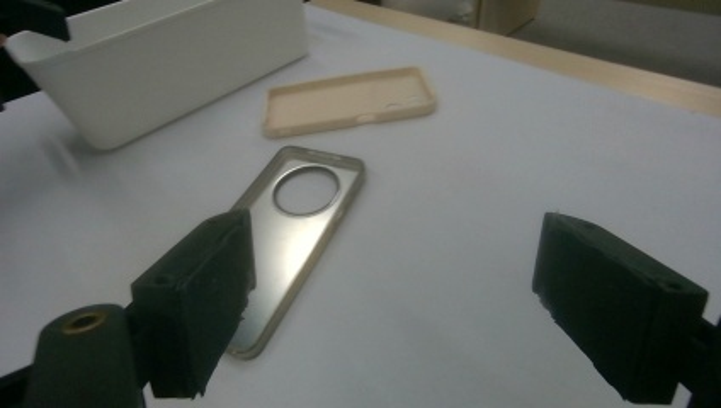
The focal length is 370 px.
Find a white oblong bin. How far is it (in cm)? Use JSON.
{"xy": [170, 58], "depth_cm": 34.4}
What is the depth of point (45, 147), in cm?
37.5
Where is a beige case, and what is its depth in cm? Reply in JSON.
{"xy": [349, 102], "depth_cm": 36.8}
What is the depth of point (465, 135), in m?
0.31
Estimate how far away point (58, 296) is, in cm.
24.4
